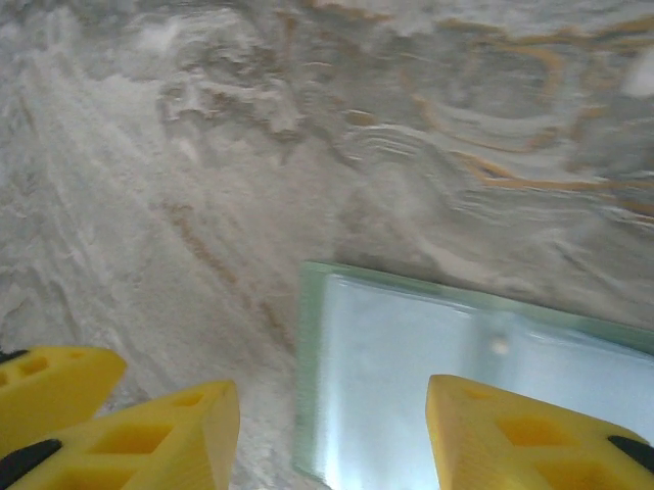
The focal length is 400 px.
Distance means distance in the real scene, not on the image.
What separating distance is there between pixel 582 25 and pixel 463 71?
0.034 m

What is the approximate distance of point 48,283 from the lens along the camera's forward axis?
0.347m

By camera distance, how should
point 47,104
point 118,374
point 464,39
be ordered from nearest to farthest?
point 464,39 → point 118,374 → point 47,104

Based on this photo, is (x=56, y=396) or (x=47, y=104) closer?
(x=56, y=396)

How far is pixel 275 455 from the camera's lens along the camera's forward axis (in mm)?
207

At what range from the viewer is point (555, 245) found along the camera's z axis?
121 mm

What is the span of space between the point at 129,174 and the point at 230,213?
9.6 cm

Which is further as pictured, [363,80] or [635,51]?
[363,80]

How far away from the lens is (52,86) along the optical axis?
0.295m

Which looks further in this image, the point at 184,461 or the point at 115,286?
the point at 115,286

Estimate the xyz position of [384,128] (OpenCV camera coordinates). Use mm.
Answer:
(21, -44, 148)

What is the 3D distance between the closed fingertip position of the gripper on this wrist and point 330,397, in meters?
0.093

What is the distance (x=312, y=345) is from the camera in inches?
7.17

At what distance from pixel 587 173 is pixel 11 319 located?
1.693 ft

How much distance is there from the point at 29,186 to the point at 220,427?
36.6 centimetres

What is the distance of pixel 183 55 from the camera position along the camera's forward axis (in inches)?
8.15

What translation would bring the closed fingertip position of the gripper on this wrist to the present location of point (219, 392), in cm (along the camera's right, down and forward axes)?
(-2.4, -0.5, -1.1)

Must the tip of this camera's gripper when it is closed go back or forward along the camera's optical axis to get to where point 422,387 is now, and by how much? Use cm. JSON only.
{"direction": "forward", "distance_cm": 6.0}

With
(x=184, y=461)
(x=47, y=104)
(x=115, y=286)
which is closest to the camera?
(x=184, y=461)

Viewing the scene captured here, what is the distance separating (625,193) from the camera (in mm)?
110

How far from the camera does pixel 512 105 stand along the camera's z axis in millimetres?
123

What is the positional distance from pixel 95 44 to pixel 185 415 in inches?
10.72

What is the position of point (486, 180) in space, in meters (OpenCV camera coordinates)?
(0.052, -0.021, 0.130)

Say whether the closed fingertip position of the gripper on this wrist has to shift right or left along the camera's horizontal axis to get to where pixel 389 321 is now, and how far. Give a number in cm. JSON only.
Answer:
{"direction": "right", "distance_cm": 2.3}

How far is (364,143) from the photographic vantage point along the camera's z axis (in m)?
0.154

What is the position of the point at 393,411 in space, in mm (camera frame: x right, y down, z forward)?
(27, 68, 162)

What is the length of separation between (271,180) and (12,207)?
0.331 m
